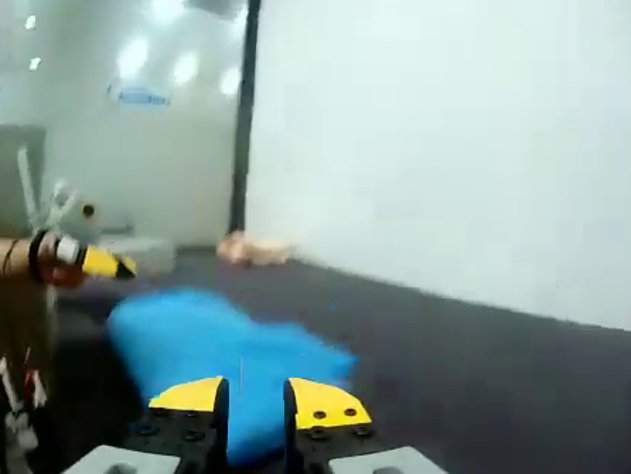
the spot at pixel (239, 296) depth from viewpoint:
51.9 cm
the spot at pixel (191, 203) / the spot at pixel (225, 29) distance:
79.1 cm
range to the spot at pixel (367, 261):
78.9 cm
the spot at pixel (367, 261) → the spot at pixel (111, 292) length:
61.2 cm
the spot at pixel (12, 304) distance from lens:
59.7 cm
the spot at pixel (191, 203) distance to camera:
106.6 cm
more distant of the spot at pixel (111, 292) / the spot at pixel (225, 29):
the spot at pixel (225, 29)
